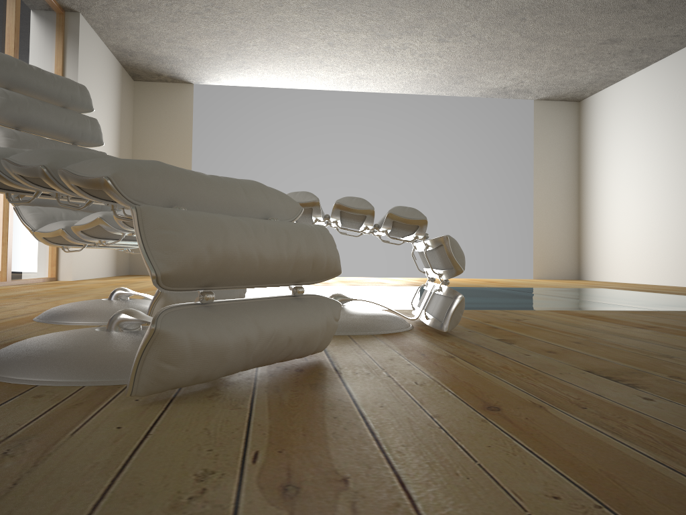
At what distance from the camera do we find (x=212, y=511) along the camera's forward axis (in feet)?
1.71

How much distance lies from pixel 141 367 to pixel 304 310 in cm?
40

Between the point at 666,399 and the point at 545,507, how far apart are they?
56cm

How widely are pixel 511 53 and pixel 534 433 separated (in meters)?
6.20

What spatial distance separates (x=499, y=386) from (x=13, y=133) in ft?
6.10

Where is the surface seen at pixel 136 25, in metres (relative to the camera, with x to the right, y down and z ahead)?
(-1.99, -2.06, 5.72)

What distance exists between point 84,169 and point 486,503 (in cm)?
77

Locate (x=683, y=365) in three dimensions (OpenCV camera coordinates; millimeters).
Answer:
(750, 278, 1308)

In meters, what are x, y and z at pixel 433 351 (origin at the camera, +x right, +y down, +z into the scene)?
(0.22, 0.28, 1.46)

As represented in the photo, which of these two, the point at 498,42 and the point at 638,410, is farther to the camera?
the point at 498,42

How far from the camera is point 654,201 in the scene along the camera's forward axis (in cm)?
654

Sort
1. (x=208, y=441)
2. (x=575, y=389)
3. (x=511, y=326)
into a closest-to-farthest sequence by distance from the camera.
(x=208, y=441), (x=575, y=389), (x=511, y=326)

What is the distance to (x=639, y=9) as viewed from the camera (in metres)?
5.19

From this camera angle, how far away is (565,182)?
814 cm

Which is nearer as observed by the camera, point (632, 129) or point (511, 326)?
point (511, 326)

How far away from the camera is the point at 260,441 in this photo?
0.72 metres

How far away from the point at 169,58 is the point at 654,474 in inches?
269

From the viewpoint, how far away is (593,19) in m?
5.43

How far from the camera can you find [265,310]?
43.5 inches

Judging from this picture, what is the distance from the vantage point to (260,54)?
21.3ft

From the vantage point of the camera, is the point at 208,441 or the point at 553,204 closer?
the point at 208,441

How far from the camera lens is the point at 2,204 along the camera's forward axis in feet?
14.1

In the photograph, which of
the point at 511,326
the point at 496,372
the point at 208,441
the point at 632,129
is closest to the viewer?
the point at 208,441
